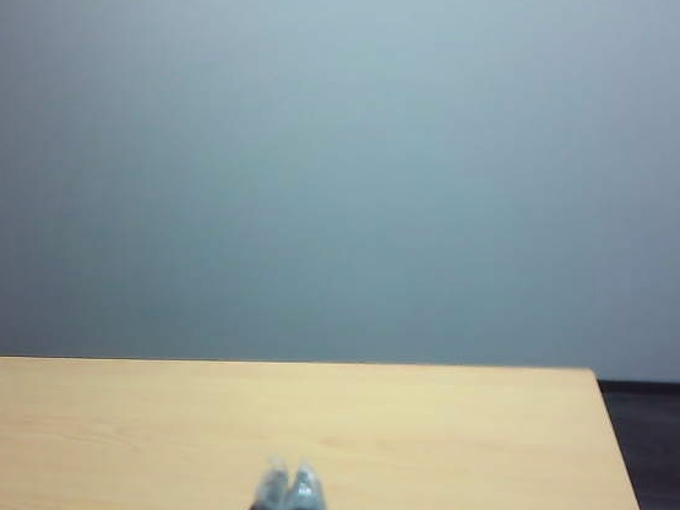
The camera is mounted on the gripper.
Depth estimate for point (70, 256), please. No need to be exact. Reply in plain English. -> From where the picture was taken, point (70, 256) is about 1.9 meters away.
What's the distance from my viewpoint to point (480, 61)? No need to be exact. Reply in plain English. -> As far as I can tell, point (480, 61) is 1.4 meters from the camera.
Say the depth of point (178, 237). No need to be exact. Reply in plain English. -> From where the picture was taken, point (178, 237) is about 1.8 meters away.
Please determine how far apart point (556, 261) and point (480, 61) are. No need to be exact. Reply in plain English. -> Point (556, 261) and point (480, 61) are 0.6 meters apart.
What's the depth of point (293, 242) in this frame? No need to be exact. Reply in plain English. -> In this image, the depth of point (293, 242) is roughly 1.7 meters.
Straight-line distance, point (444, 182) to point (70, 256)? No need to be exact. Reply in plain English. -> As the crow flies, point (444, 182) to point (70, 256) is 1.2 meters.
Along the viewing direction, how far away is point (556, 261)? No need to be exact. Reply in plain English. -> The distance between the camera and point (556, 261) comes out to 1.6 meters.
